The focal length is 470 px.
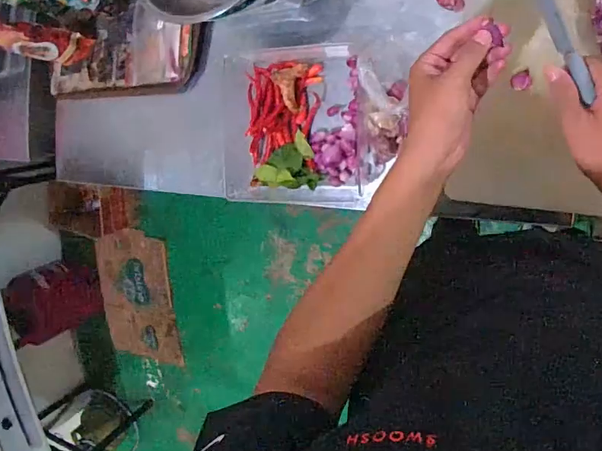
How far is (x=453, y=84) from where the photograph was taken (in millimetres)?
379

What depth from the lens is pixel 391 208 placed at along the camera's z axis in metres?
0.402

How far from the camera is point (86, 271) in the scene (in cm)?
206.0

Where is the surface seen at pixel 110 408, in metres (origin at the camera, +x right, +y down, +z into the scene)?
(-1.001, 0.857, 2.059)

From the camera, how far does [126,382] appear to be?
204.7cm

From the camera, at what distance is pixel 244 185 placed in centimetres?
69.9

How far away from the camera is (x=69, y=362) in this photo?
2.140 meters

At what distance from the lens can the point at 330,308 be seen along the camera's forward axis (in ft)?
1.326

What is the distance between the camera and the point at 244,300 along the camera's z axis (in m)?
1.729

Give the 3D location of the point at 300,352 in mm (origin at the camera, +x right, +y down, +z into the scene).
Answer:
(-4, 109, 402)

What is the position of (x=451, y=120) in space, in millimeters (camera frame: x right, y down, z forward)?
(129, -92, 386)

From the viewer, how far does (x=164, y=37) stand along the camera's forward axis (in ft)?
2.355
